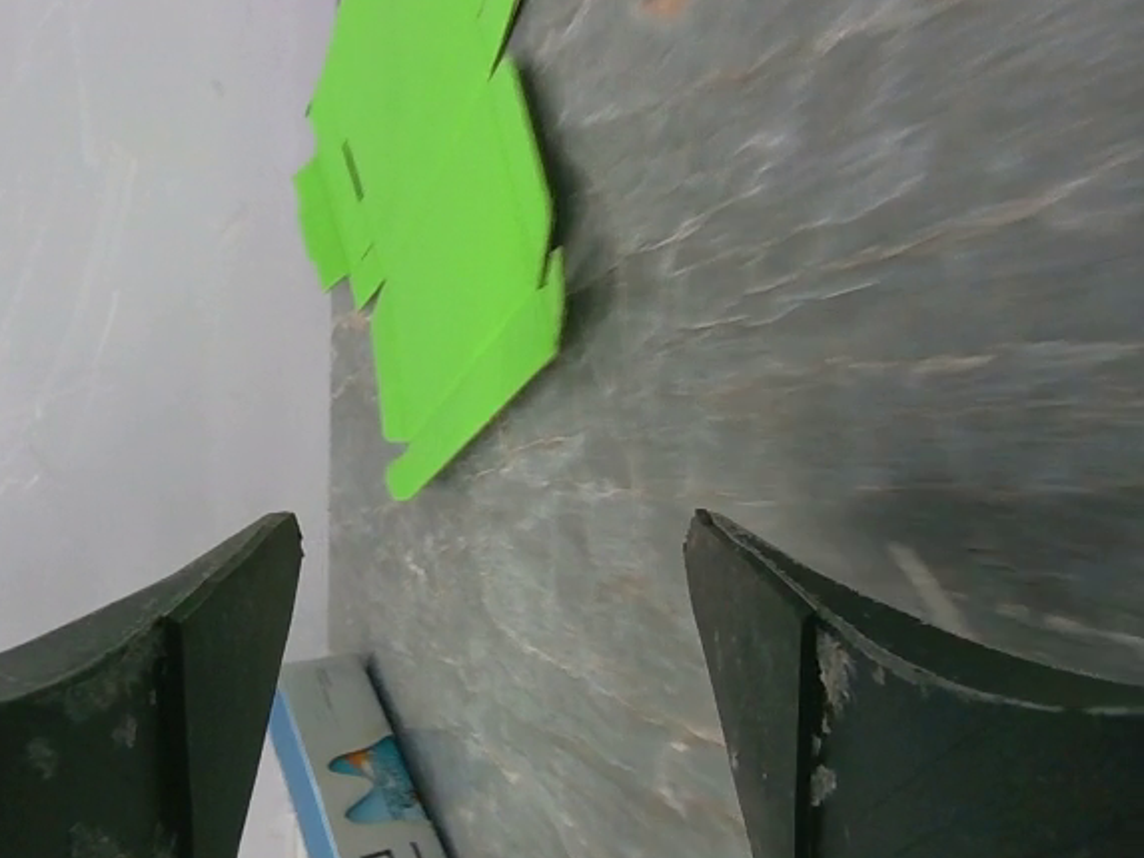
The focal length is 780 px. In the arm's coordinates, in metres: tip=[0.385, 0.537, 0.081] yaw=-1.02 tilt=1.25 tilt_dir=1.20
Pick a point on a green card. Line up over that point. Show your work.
Green card: at (422, 192)
Spot straight below the gripper: (722, 512)
Error right in the picture ≈ -0.153 m
Error up in the picture ≈ 0.112 m
Picture right, in the arm's axes = (cos(yaw), sin(yaw)) = (cos(-1.02), sin(-1.02)) = (0.523, -0.852)
Picture up, in the arm's axes = (-sin(yaw), cos(yaw)) = (0.852, 0.523)
Move = error right · picture right + error up · picture up = -0.153 · (0.523, -0.852) + 0.112 · (0.852, 0.523) = (0.015, 0.189) m
Target = tip + move = (0.385, 0.537) + (0.015, 0.189) = (0.400, 0.726) m
Length of the move = √(0.015² + 0.189²) = 0.190 m
Already lined up (within 0.02 m)? 0.190 ≥ 0.02, so no
